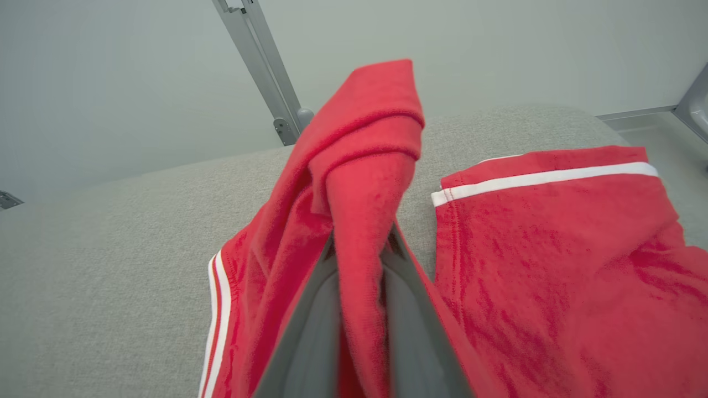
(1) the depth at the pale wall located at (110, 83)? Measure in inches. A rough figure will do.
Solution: ~23 inches.
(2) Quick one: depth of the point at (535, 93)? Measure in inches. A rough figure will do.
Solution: ~25 inches.
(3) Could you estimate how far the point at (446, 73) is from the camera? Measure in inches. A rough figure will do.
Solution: ~24 inches.
